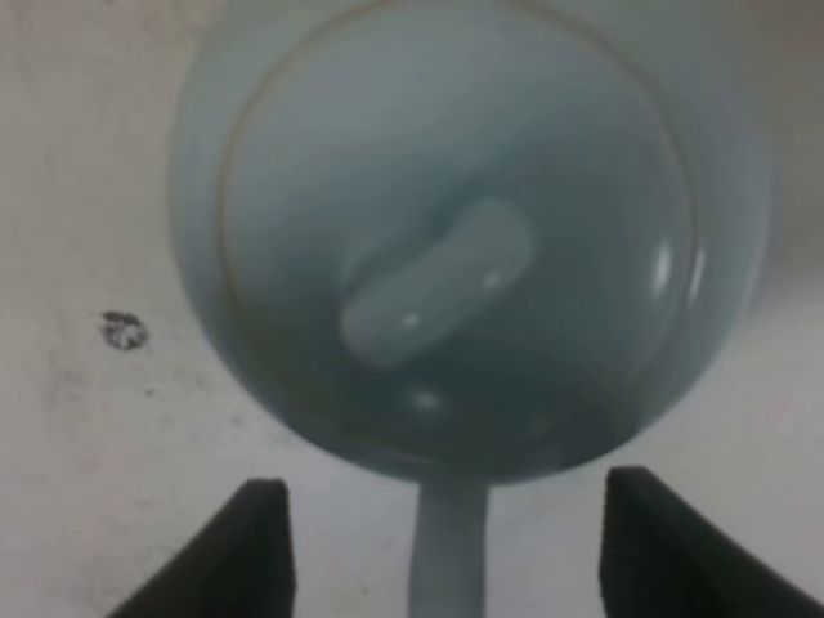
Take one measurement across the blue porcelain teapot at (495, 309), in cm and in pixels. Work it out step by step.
True span ≈ 10.9 cm
Edges: (196, 309), (739, 309)
Span in the image = 739 − 196 = 543 px
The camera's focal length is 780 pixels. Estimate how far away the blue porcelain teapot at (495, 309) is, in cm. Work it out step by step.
Depth = focal length × true span ÷ span in the image = 780 × 10.9 ÷ 543 = 15.7 cm
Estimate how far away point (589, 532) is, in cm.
17.4
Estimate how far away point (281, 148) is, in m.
0.149
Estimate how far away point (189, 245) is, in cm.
16.0
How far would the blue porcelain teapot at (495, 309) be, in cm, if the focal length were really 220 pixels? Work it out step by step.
Depth = focal length × true span ÷ span in the image = 220 × 10.9 ÷ 543 = 4.4 cm
